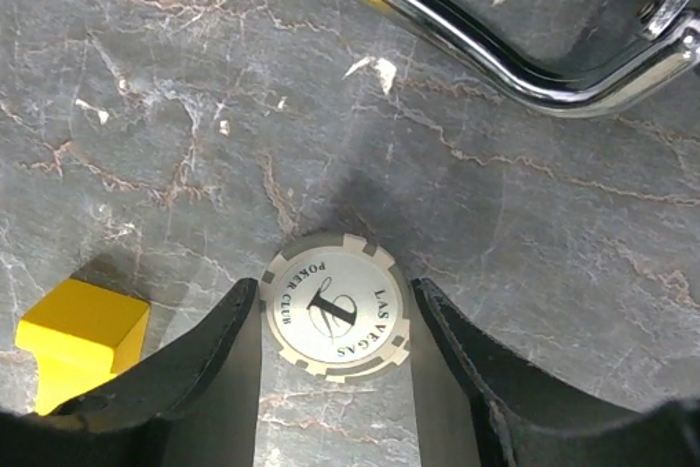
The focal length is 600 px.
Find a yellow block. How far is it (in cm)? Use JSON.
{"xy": [81, 329], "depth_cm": 14.8}
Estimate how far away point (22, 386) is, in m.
0.18
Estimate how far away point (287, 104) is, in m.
0.15
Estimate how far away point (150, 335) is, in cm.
17.1
